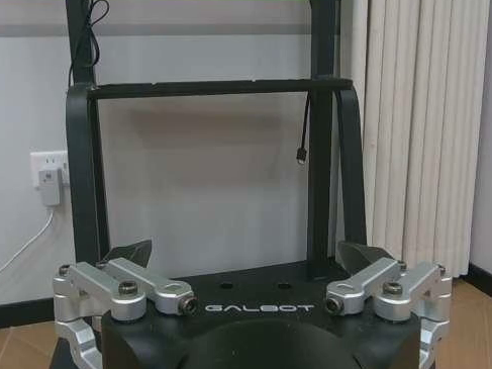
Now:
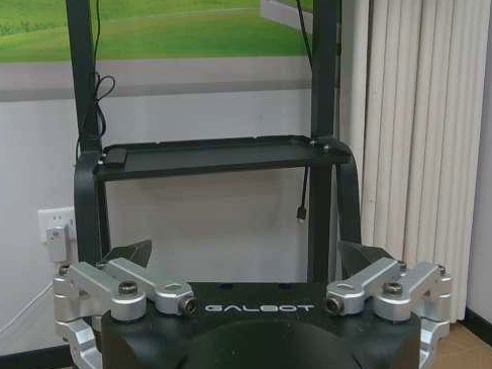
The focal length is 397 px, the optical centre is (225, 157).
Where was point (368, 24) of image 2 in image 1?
out of view
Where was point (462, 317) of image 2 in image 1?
[465, 272]
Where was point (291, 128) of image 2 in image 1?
[290, 73]
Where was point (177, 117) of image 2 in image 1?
[173, 59]
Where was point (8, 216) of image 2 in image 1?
[0, 158]
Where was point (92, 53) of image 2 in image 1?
out of view
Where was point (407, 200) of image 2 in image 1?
[410, 147]
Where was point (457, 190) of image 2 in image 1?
[460, 137]
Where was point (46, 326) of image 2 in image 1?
[41, 275]
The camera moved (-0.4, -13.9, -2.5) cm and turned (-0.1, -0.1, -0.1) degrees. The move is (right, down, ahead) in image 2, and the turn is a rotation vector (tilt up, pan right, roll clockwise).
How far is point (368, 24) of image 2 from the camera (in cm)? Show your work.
In image 1: out of view, so can't triangulate
Depth by eye ≈ 91.2 cm
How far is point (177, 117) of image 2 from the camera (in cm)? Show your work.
In image 1: (173, 59)
Lens distortion: small
Corrected for the turn = (173, 59) rotated by (0.1, 0.1, 0.1) degrees = (174, 58)
Shift in y = 58 - 117 = -59 px
Pixels from centre = 58 - 157 = -99 px
Depth = (focal length × move down - pixels from centre × move ahead) / shift = (397 × (-13.9) - (-99) × (-2.5)) / (-59) = (-5518.3 - 247.5) / (-59) = -5765.8 / (-59) = 97.7 cm
